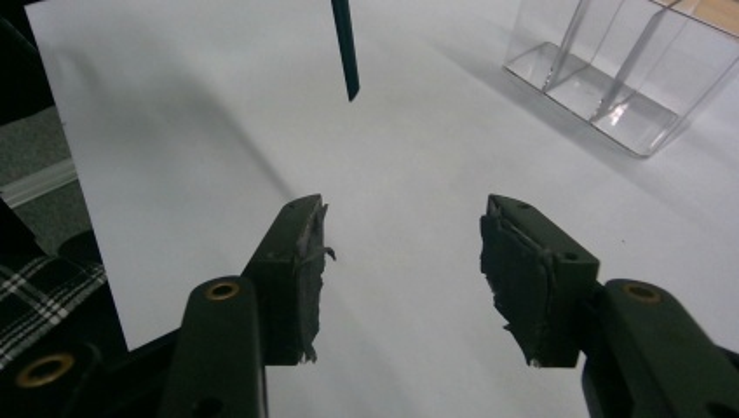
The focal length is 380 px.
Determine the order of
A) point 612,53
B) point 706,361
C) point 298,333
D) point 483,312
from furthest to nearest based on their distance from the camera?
point 612,53 > point 483,312 > point 298,333 > point 706,361

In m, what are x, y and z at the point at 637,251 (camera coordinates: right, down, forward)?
(0.152, 0.024, 0.213)

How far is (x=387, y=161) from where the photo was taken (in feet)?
0.833

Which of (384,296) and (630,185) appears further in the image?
(630,185)

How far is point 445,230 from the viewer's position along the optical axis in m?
0.224

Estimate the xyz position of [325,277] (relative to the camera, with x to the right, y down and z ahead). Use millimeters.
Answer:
(-24, 38, 209)

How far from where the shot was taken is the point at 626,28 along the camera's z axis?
0.212 m

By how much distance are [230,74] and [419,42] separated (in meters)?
0.161

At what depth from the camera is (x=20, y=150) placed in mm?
1189

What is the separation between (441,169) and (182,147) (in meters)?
0.181

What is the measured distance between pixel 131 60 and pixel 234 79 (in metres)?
0.099

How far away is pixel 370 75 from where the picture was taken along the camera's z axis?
30.4 centimetres

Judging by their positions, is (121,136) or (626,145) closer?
(626,145)

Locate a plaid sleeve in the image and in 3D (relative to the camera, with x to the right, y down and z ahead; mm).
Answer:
(44, 295), at (-205, 55, 237)

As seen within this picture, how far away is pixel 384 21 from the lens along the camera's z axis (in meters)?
0.346

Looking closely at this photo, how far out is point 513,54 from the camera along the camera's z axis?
0.291 metres

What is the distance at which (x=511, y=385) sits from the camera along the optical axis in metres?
0.177

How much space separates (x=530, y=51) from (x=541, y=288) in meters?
0.252
